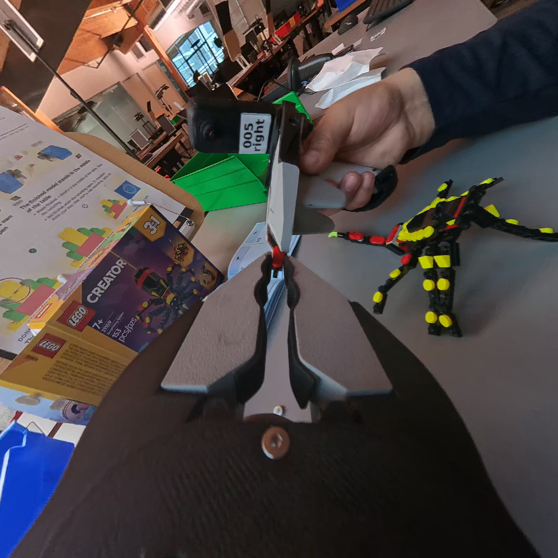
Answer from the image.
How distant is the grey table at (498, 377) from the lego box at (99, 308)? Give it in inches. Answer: That's roughly 12.1 inches.
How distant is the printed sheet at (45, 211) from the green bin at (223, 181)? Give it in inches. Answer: That's roughly 10.4 inches.
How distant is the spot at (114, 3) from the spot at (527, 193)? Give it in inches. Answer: That's roughly 306.8 inches.
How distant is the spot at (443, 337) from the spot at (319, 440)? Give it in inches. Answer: That's roughly 6.2 inches.
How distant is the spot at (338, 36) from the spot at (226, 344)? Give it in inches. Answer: That's roughly 60.1 inches.
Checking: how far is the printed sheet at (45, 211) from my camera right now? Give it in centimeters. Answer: It's roughly 29.8 centimeters from the lens.
